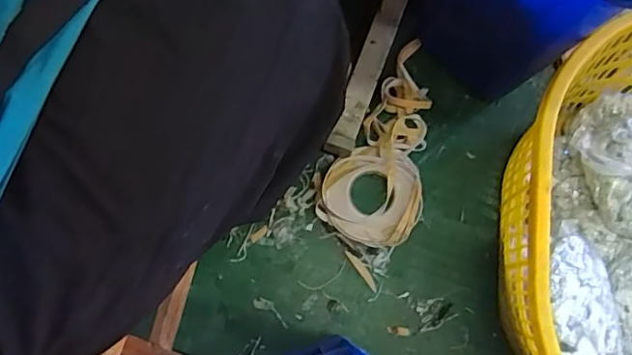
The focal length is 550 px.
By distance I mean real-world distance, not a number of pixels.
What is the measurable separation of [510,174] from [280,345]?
46.4cm

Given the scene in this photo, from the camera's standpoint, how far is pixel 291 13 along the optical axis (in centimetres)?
44.4

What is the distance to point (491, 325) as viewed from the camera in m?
0.910

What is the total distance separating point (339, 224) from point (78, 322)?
60.4cm

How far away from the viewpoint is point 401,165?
36.93 inches

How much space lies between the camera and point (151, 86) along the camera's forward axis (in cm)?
37.7

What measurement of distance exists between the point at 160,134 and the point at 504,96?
2.461ft

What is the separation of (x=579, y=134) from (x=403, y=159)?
27.5 centimetres

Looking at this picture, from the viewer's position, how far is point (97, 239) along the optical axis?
0.355m

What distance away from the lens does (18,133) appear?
331 mm

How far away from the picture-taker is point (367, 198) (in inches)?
37.17

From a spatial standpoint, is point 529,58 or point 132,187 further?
point 529,58

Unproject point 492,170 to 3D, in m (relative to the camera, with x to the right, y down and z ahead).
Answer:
(0.311, -0.013, 0.966)

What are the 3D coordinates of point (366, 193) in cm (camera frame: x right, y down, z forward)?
(8.8, 2.8, 94.6)

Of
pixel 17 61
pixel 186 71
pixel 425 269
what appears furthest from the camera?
pixel 425 269

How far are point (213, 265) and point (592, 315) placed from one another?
1.913 ft

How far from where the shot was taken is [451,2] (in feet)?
2.994

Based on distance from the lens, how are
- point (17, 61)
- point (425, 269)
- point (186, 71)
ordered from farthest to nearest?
1. point (425, 269)
2. point (186, 71)
3. point (17, 61)

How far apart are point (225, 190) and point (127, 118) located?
9.3 centimetres

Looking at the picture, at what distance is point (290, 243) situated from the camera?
93.5cm

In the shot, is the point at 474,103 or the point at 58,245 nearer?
the point at 58,245

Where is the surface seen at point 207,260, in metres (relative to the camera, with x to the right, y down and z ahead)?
(-0.183, 0.141, 0.922)
